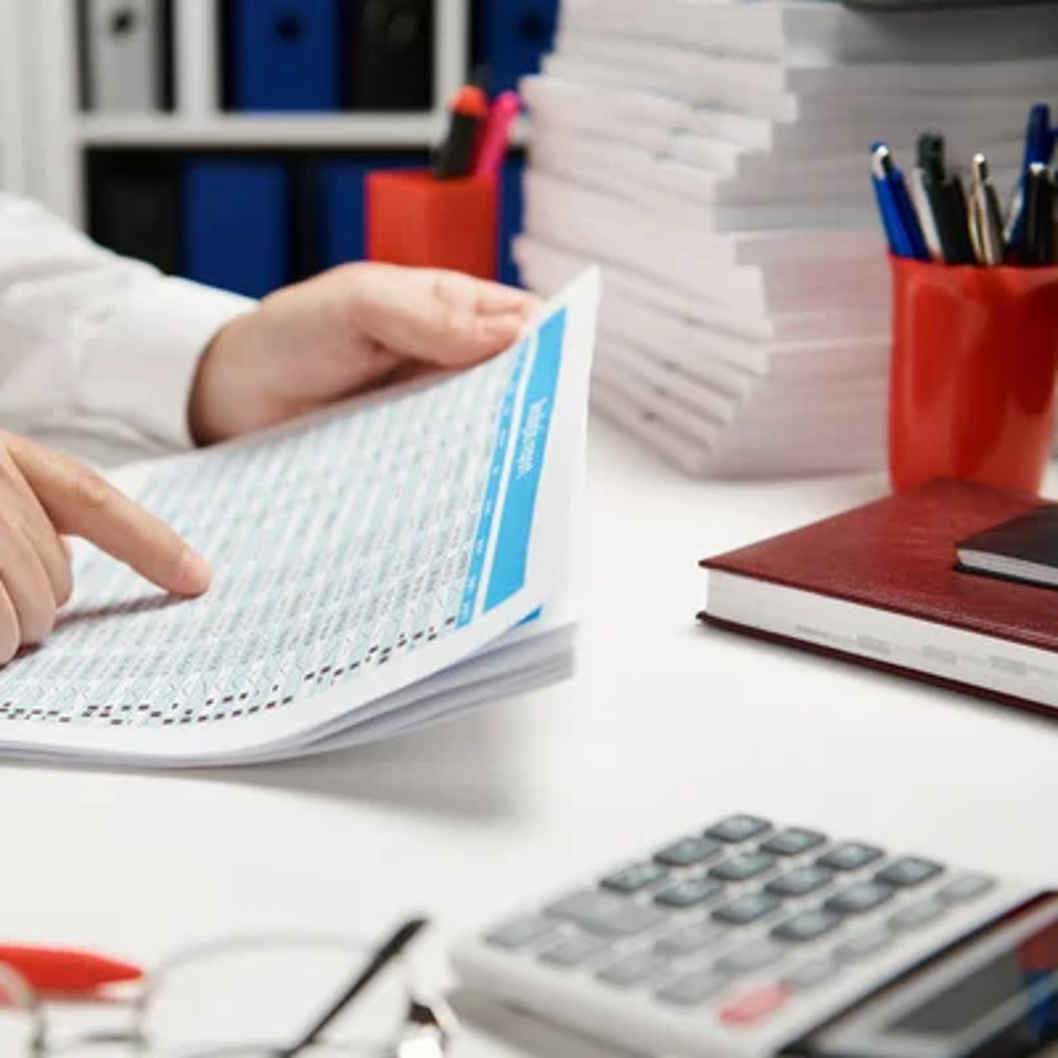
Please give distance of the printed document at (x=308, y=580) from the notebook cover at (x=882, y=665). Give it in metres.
0.182m.
